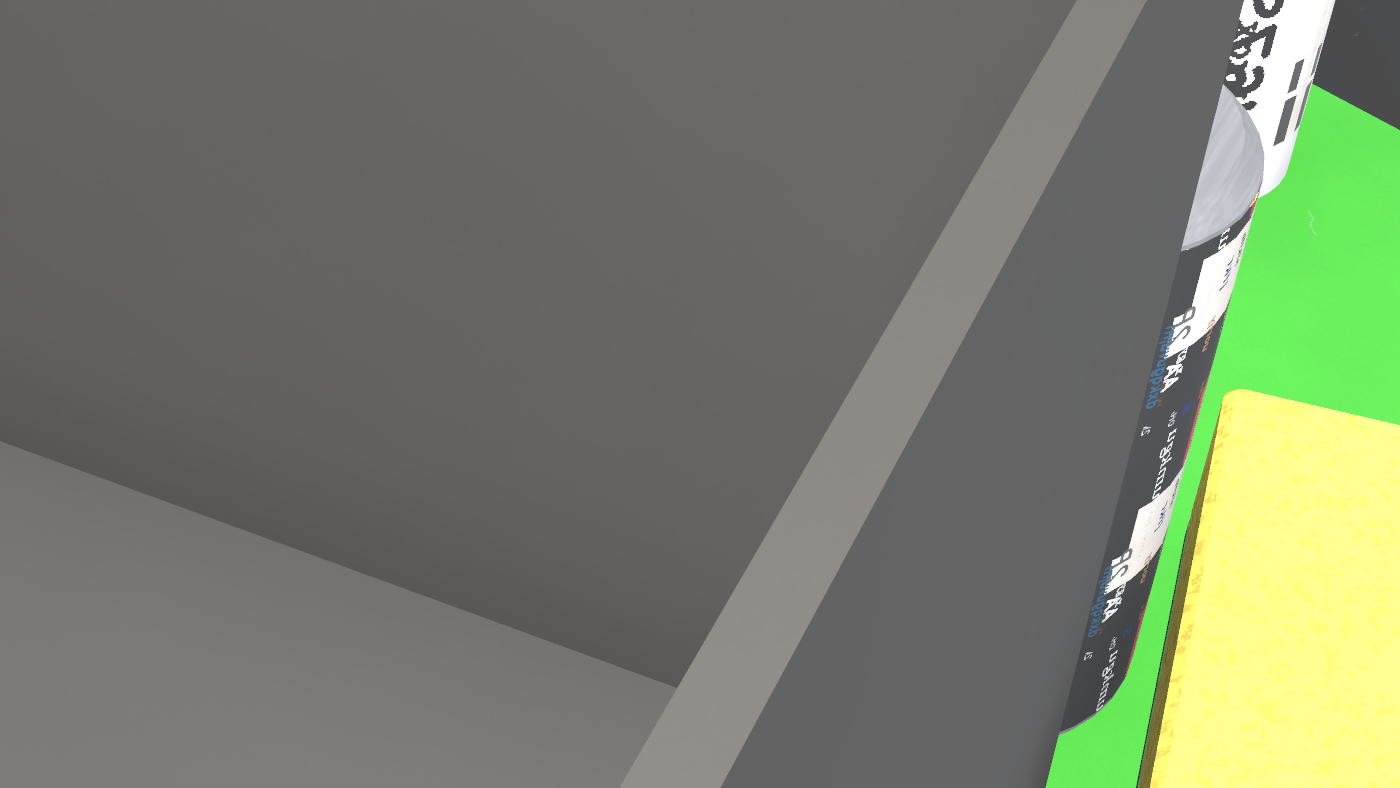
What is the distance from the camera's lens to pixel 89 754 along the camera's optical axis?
1.492ft

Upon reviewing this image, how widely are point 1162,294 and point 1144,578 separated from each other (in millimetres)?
96

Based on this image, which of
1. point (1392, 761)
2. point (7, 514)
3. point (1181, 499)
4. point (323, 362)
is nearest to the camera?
point (1392, 761)

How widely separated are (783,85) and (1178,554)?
0.17m

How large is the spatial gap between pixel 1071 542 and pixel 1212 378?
0.20 m

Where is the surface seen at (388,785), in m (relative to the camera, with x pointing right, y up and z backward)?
(-0.055, -0.069, -0.455)

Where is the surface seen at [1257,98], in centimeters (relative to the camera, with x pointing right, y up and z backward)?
(12.6, 6.7, -58.5)

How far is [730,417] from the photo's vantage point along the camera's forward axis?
430mm

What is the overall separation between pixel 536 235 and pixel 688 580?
7.3 centimetres

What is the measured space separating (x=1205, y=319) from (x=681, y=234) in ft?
0.28

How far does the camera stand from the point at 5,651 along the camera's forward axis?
0.47 m

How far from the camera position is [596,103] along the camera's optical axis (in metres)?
0.40

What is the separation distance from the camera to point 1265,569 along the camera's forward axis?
1.503ft

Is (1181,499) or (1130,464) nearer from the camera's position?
(1130,464)

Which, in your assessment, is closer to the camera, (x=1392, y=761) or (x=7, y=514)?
(x=1392, y=761)

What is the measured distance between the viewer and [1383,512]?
1.547 feet

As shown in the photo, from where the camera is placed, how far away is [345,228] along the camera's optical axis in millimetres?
438

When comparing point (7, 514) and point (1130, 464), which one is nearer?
point (1130, 464)

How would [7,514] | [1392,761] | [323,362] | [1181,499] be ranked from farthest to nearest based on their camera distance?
1. [1181,499]
2. [7,514]
3. [323,362]
4. [1392,761]

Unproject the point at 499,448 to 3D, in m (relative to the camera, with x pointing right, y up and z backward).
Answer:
(-0.035, -0.010, -0.456)

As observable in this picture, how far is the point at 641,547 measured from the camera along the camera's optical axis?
1.501 ft

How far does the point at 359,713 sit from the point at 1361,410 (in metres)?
0.23

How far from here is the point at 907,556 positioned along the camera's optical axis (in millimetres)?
227
